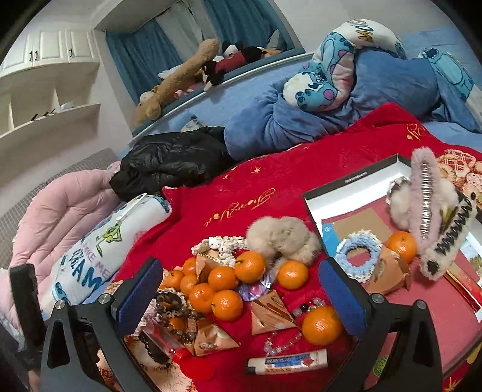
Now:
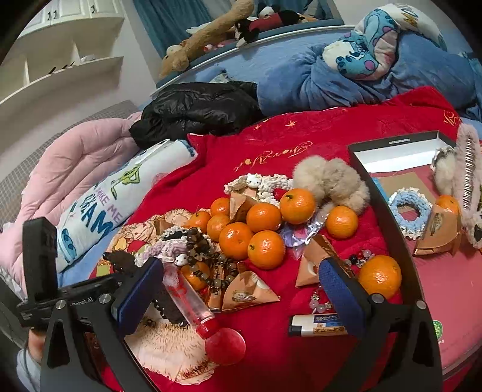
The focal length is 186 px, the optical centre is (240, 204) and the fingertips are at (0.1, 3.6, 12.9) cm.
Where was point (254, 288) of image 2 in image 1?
[215, 338]
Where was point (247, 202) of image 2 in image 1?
[207, 266]
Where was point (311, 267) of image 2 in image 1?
[259, 320]
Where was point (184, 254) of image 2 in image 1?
[159, 313]
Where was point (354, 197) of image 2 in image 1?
[302, 252]
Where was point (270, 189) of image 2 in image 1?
[228, 251]
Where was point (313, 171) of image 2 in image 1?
[262, 234]
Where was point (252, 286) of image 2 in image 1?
[213, 337]
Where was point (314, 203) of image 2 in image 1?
[263, 264]
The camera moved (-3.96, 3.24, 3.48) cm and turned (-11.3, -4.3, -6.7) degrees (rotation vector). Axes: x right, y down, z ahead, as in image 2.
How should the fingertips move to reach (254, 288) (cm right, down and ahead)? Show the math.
Same point in image 1: (215, 338)
Lens distortion: too large to triangulate
Depth by eye ≈ 14.8 cm
Right of the camera ≈ 1.2 cm
Down from the camera ≈ 7.2 cm
From the fingertips = (right, down, depth) − fingertips = (1.2, 7.2, 14.8) − (0.1, 3.6, 12.9) = (1.1, 3.6, 1.9) cm
Between the fingers? no
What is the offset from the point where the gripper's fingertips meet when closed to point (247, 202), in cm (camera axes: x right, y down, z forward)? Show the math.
Same point in image 1: (207, 266)
Lens distortion: too large to triangulate
Depth by eye ≈ 21.0 cm
Right of the camera = (x − centre x) × depth / focal length = (247 − 240) × 21.0 / 186 = 0.8 cm
Down from the camera = (y − centre y) × depth / focal length = (202 − 204) × 21.0 / 186 = -0.2 cm
From the fingertips = (right, down, depth) − fingertips = (0.8, -0.2, 21.0) − (0.1, 3.6, 12.9) = (0.7, -3.8, 8.1) cm
Between the fingers? no
